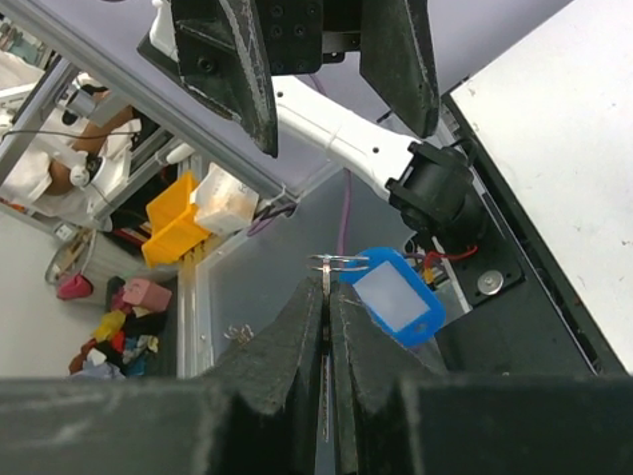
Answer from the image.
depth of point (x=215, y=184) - 953 millimetres
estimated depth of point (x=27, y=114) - 831 millimetres
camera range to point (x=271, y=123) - 156 millimetres
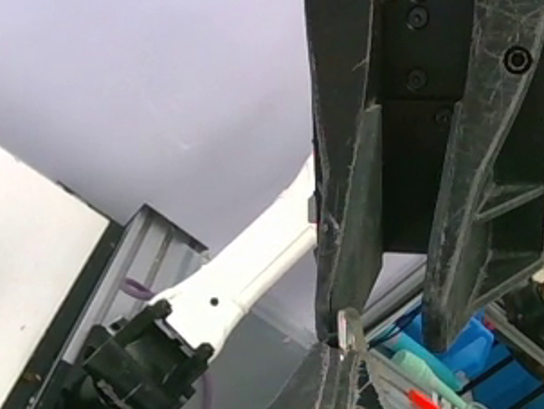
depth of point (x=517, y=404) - 1792 millimetres
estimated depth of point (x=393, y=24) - 205 millimetres
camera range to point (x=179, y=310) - 546 millimetres
